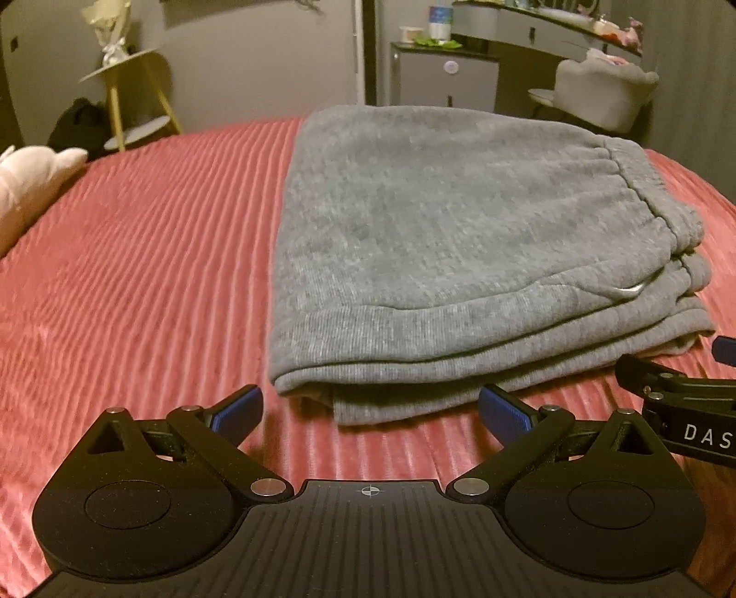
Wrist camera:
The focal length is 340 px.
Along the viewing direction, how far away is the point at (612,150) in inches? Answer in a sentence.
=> The distance from the camera to the point at (612,150) comes out to 8.5 in.
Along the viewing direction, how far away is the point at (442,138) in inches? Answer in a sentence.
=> The distance from the camera to the point at (442,138) comes out to 9.3 in.
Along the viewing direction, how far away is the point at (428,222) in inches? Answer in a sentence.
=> The distance from the camera to the point at (428,222) comes out to 8.0 in.
